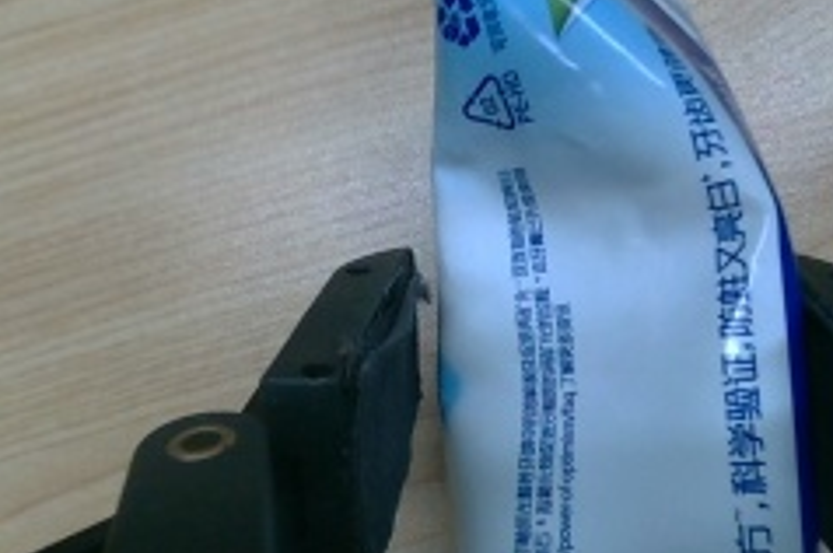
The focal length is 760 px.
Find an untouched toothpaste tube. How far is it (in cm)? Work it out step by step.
Position in the image: (614, 257)
Edge pixels: (443, 279), (789, 252)
Apparent size = √((789 - 443)² + (279 - 252)²) = 347 px
True size ≈ 4.2 cm
Depth = focal length × true size / apparent size = 760 × 4.2 / 347 = 9.2 cm
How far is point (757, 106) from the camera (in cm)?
12.2
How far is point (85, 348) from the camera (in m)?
0.13
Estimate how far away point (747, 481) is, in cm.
7.9
